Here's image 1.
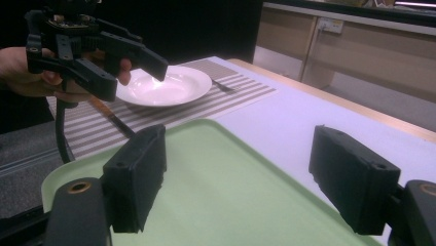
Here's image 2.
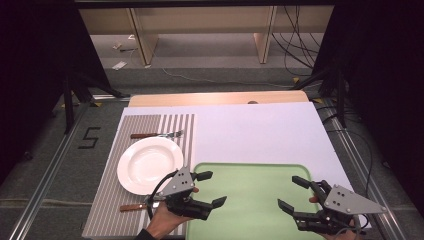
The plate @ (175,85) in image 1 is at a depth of 54.1 cm.
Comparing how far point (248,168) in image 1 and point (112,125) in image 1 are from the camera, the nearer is point (248,168) in image 1.
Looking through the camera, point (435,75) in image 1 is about 121.1 cm away.
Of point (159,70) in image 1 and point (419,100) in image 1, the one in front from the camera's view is point (159,70) in image 1.
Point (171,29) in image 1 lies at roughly 94.9 cm from the camera.
